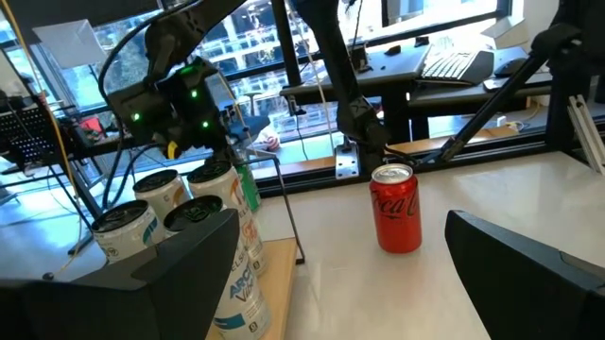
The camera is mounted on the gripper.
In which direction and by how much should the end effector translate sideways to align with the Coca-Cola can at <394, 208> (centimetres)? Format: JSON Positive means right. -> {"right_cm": 10.8}
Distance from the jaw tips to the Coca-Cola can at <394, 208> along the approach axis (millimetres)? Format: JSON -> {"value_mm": 271}
